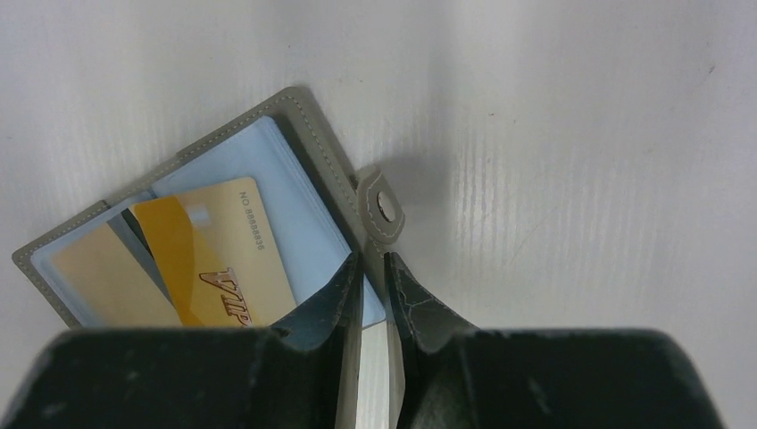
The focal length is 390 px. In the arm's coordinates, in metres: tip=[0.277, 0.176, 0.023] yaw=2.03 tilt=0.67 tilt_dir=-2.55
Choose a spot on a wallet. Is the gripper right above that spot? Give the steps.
Wallet: at (335, 214)
Going straight down, the gripper lands at: (375, 249)
Offset right in the image: about -0.017 m
Offset up in the image: about 0.014 m
Image right, in the arm's axes = (cos(yaw), sin(yaw)) = (cos(2.03), sin(2.03)) = (-0.443, 0.896)
Image up, in the arm's axes = (-sin(yaw), cos(yaw)) = (-0.896, -0.443)
Move = offset right * image right + offset up * image up = -0.017 * (-0.443, 0.896) + 0.014 * (-0.896, -0.443) = (-0.005, -0.021) m
Goal = tip + move = (0.277, 0.176) + (-0.005, -0.021) = (0.272, 0.155) m
Length of the move = sqrt((-0.005)^2 + (-0.021)^2) = 0.022 m
Lined up (within 0.02 m)? 0.022 >= 0.02, so no
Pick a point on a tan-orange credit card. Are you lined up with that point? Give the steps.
Tan-orange credit card: at (206, 228)
Going straight down, the gripper lands at: (375, 249)
Offset right in the image: about -0.070 m
Offset up in the image: about 0.009 m
Image right, in the arm's axes = (cos(yaw), sin(yaw)) = (cos(2.03), sin(2.03)) = (-0.443, 0.896)
Image up, in the arm's axes = (-sin(yaw), cos(yaw)) = (-0.896, -0.443)
Move = offset right * image right + offset up * image up = -0.070 * (-0.443, 0.896) + 0.009 * (-0.896, -0.443) = (0.023, -0.067) m
Goal = tip + move = (0.277, 0.176) + (0.023, -0.067) = (0.300, 0.109) m
Length of the move = sqrt(0.023^2 + (-0.067)^2) = 0.071 m
Lined up (within 0.02 m)? 0.071 >= 0.02, so no
